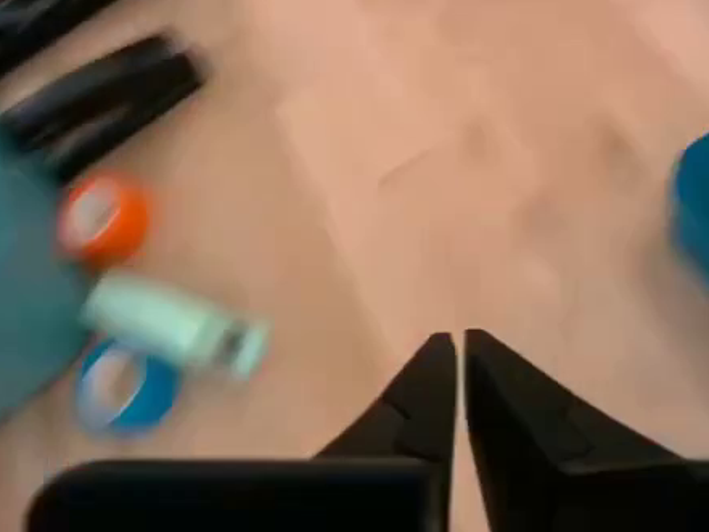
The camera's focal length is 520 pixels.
the spot at pixel 499,346 depth estimate: 9.5cm
the spot at pixel 491,92–the spot at pixel 467,126 distance: 2.8cm
range the spot at pixel 545,293 to the spot at pixel 634,261: 5.1cm
measured depth of the spot at pixel 634,261: 27.0cm
the spot at pixel 545,293 vs the spot at pixel 31,45 closest: the spot at pixel 545,293
the spot at pixel 264,127 depth estimate: 39.3cm
distance the spot at pixel 264,127 to the spot at pixel 499,346: 33.4cm
